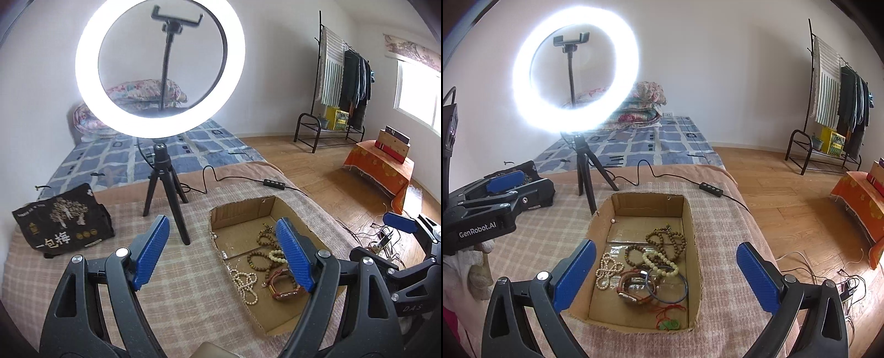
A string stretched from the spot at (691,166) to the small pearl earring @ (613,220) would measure 33.8 cm.
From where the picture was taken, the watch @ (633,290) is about 23.8 cm away.
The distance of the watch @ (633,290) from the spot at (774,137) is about 202.8 cm.
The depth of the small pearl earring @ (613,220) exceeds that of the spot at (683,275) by 9.3 cm.
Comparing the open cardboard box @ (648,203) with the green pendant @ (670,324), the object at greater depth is the open cardboard box.
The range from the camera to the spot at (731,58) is 112.4 cm.
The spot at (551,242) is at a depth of 31.2 cm.
